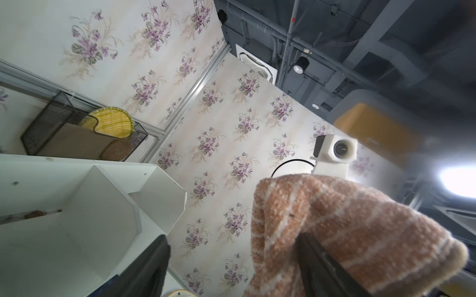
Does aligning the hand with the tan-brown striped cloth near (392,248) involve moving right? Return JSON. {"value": true}
